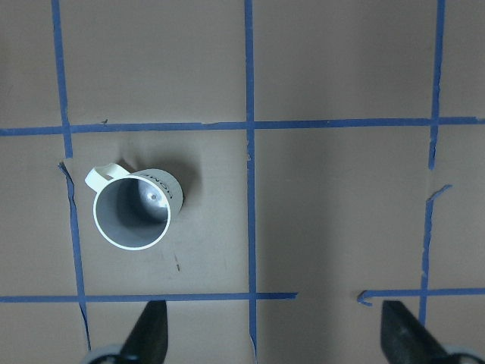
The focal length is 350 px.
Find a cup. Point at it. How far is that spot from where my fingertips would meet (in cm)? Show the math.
Where the fingertips would meet: pixel (271, 309), depth: about 16.0 cm
Cup: pixel (135, 206), depth: about 47.0 cm
Forward = object depth - fingertip depth = 47.0 - 16.0 = 31.0 cm
Right of the fingertips: about -15.8 cm
Down from the fingertips: about -2.6 cm
Total distance = sqrt(forward^2 + right^2 + down^2) = sqrt(31.0^2 + (-15.8)^2 + (-2.6)^2) = 34.9 cm
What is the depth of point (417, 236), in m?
0.481
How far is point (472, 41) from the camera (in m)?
0.442
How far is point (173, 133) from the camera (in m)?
0.460
